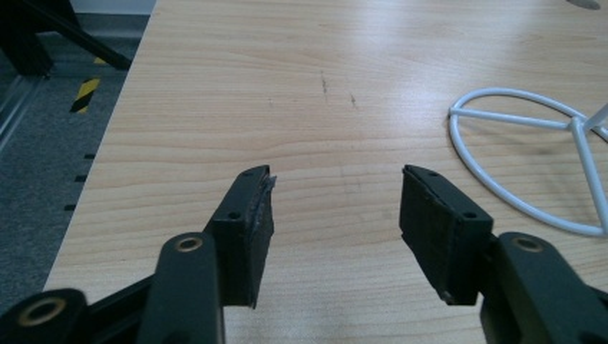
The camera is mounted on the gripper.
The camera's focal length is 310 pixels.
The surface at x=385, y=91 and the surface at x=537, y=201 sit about 13 centimeters from each other.
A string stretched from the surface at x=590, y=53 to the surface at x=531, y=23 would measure 7 centimeters.
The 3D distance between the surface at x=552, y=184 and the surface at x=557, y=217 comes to 3 centimeters.
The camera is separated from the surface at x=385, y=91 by 25 centimeters.
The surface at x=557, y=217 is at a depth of 18 centimeters.
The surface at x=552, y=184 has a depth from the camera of 20 centimeters.
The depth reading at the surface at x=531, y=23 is 36 centimeters.
